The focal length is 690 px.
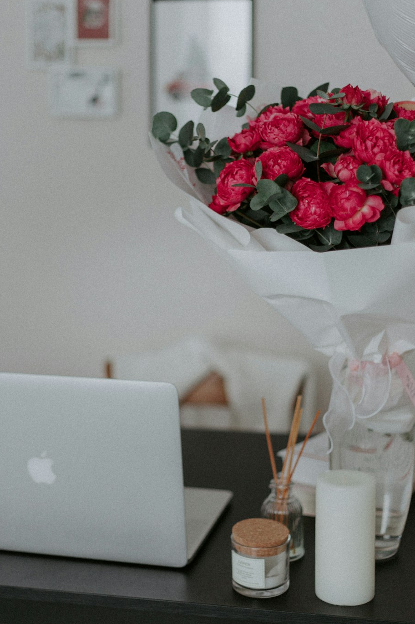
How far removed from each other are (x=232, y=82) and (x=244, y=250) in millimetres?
1632

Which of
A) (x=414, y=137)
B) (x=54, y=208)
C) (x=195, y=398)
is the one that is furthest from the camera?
(x=54, y=208)

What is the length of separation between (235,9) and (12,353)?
4.77ft

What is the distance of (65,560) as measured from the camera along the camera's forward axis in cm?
91

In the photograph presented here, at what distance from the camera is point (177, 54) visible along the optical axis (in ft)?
7.64

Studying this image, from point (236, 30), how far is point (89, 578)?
190cm

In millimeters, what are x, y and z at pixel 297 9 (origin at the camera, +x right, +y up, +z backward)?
(293, 984, -2245)

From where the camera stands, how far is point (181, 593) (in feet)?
2.70

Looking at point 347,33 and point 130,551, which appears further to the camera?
point 347,33

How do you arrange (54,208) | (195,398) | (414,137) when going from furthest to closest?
(54,208)
(195,398)
(414,137)

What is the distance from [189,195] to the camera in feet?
2.89

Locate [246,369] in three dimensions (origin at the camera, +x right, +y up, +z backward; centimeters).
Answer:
(12, -18, -215)

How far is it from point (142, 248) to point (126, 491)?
166 centimetres

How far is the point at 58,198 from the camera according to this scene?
2477 millimetres

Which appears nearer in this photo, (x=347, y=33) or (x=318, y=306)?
(x=318, y=306)

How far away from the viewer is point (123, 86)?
2.37 metres

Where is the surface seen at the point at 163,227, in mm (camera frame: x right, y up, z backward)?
(-153, 295, -2414)

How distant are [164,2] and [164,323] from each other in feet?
3.54

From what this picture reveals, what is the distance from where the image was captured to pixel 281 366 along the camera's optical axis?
7.00 feet

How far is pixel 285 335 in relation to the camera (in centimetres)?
238

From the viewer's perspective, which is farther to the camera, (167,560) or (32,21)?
(32,21)

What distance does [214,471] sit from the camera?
124 cm

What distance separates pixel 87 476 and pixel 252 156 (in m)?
0.46
